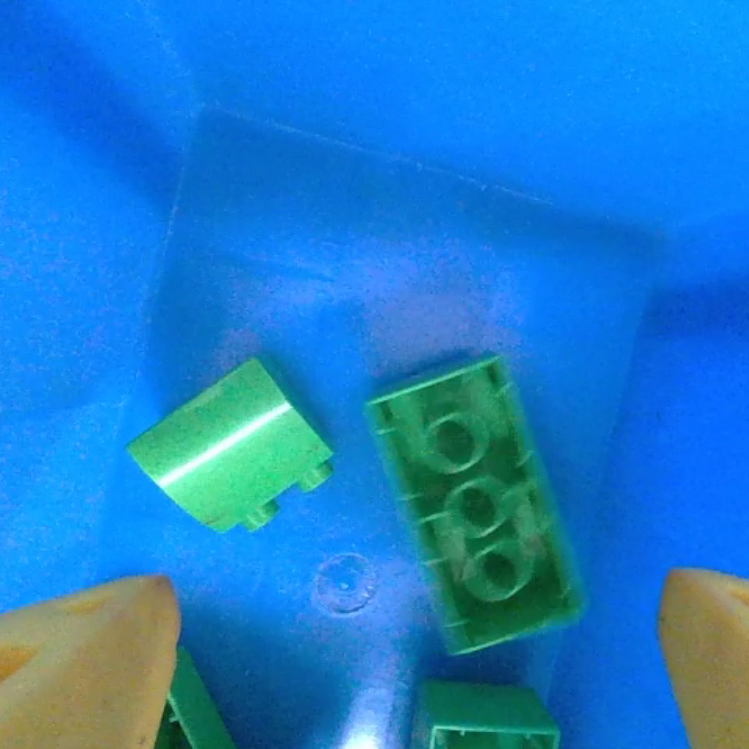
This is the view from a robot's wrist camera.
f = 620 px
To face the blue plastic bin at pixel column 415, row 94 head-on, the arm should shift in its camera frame up.
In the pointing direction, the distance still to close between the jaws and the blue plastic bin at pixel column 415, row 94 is 5.8 centimetres.
